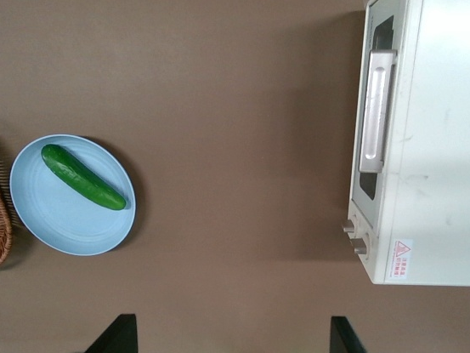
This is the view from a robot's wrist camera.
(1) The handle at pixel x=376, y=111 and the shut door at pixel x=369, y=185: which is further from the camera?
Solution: shut door
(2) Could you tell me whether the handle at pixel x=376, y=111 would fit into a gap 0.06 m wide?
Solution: Yes
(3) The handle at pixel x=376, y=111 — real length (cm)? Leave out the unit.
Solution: 13.4
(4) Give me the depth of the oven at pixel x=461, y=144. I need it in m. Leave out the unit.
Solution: 0.354
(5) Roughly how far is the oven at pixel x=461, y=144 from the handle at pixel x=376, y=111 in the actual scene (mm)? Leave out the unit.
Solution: 98
